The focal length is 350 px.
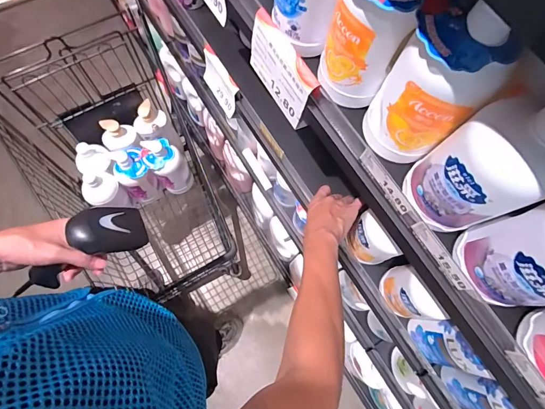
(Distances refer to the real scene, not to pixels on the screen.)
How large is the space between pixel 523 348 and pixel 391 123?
28.1 centimetres

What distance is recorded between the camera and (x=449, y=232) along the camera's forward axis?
0.44m

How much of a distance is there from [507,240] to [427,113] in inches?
5.67

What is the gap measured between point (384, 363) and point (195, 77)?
107.7cm

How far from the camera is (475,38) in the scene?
0.942 ft

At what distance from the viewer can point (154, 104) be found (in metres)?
1.03

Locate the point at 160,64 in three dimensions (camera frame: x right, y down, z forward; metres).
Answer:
(-0.474, -0.594, 1.452)

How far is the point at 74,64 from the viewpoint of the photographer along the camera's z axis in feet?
2.67

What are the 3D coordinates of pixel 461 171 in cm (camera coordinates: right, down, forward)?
(17.5, -3.0, 32.4)

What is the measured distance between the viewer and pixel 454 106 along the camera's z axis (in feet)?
1.06

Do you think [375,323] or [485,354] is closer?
[485,354]

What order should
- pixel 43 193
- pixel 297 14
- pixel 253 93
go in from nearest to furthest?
1. pixel 297 14
2. pixel 43 193
3. pixel 253 93

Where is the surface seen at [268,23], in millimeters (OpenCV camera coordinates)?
(-6, -248, 471)

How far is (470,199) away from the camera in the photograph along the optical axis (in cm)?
33.3

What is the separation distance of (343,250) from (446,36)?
48.6 cm

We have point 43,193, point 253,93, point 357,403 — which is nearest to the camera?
point 43,193

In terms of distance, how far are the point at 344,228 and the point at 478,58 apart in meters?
0.34

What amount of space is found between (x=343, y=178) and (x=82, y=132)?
763 millimetres

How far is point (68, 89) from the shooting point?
2.858 ft

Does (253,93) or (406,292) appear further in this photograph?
(253,93)

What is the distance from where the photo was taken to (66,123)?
958 millimetres

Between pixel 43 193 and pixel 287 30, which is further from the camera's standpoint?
pixel 43 193

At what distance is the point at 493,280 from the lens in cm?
36.2
